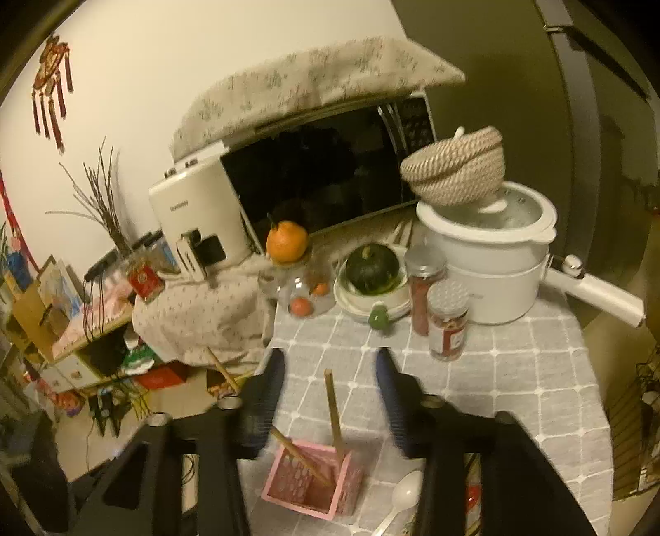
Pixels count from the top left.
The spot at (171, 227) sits 52.8 cm from the camera.
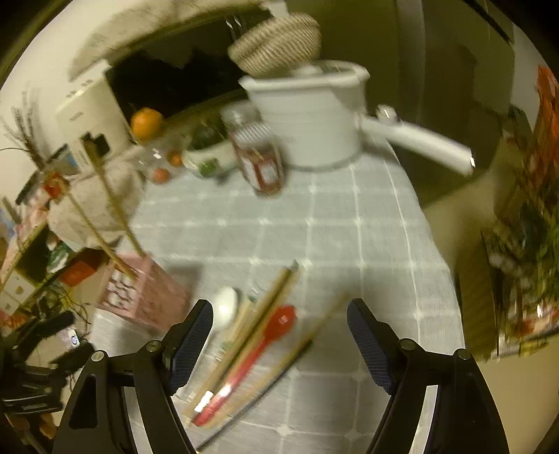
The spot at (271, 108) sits 28.7 cm from the camera.
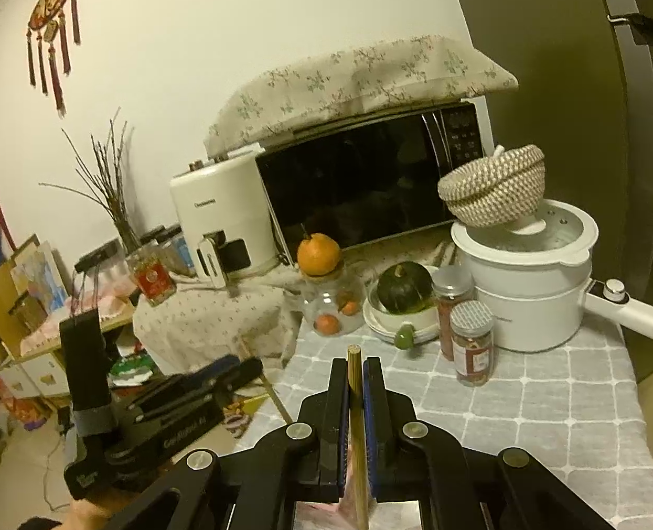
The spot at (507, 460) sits 5.6 cm from the camera.
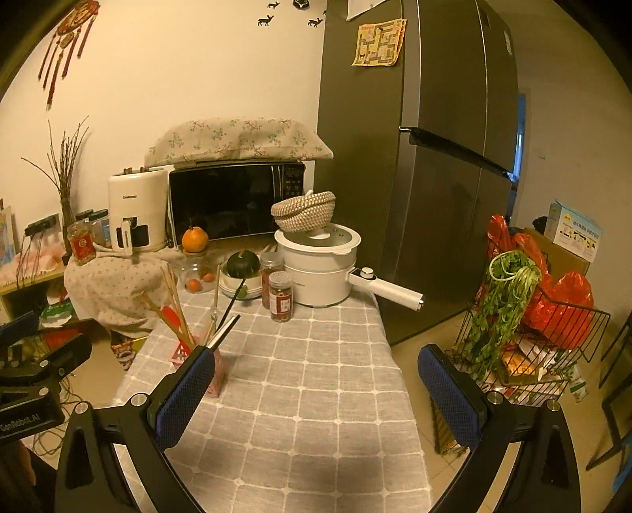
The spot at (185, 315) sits 58.0 cm from the camera.
